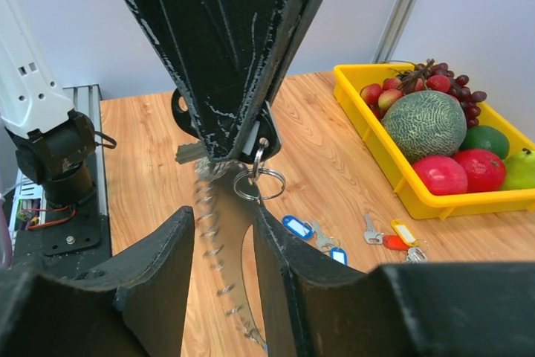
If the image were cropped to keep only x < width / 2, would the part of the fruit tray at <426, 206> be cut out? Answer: Yes
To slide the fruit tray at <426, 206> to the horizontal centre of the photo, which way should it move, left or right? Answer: Left
